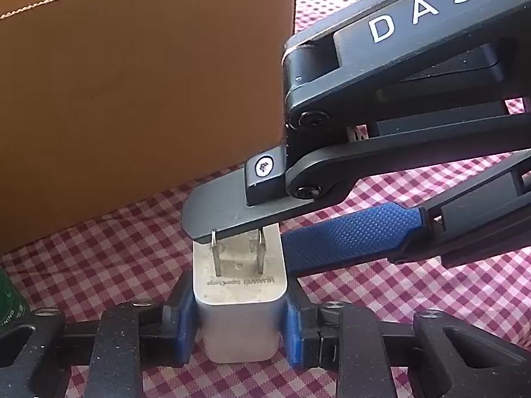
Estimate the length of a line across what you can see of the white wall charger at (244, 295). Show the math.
Real size ~ 2.5 cm
Edges: (196, 302), (286, 290)
Size in pixels = sqrt((286 - 196)**2 + (302 - 290)**2) = 91 px
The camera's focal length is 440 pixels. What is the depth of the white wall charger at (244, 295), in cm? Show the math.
Depth = focal length * real size / size in pixels = 440 * 2.5 / 91 = 12.1 cm
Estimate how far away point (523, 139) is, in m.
0.087
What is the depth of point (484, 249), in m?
0.132
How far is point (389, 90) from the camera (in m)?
0.079
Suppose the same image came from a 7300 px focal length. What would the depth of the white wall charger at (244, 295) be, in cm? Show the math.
Depth = focal length * real size / size in pixels = 7300 * 2.5 / 91 = 200.5 cm
